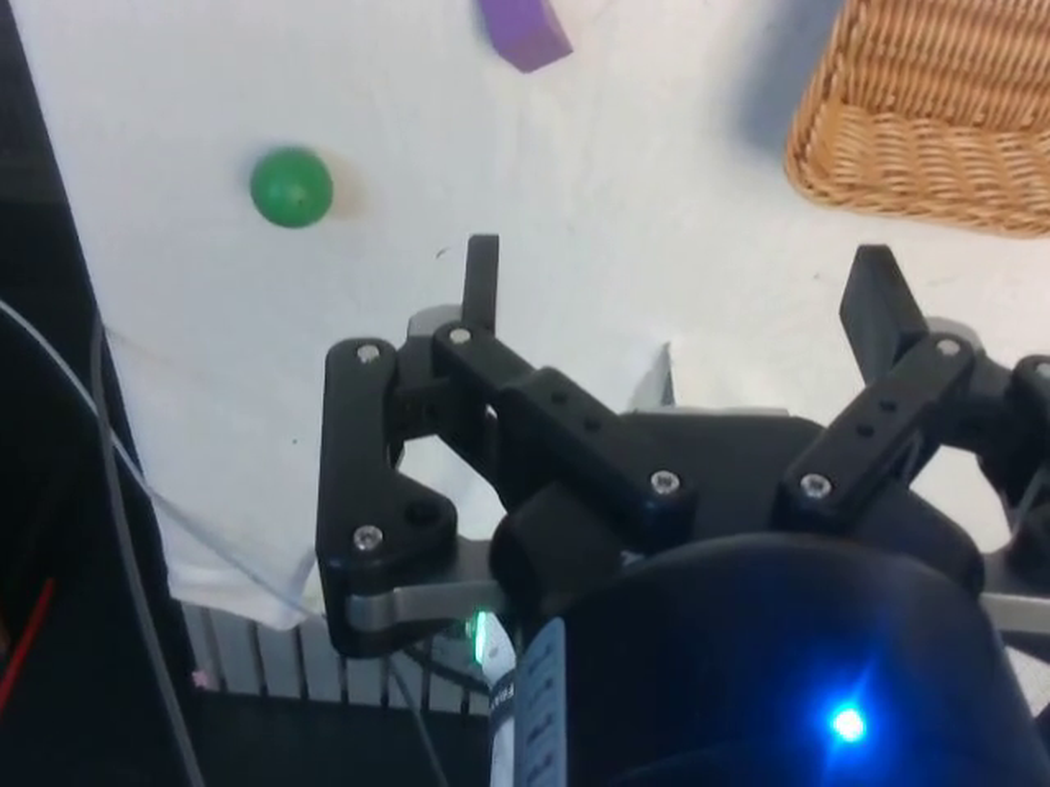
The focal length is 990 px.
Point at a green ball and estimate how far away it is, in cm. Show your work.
Position in the image: (289, 186)
Edge pixels: (250, 187), (333, 187)
Span in the image = 333 − 250 = 83 px
Physical span ≈ 4.4 cm
Depth = focal length × physical span ÷ span in the image = 990 × 4.4 ÷ 83 = 52.5 cm
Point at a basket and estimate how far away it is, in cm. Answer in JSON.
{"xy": [937, 115], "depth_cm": 51.5}
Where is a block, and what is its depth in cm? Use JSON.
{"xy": [525, 31], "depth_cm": 47.2}
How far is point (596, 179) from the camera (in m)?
0.56
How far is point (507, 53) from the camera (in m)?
0.49
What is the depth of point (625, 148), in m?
0.55
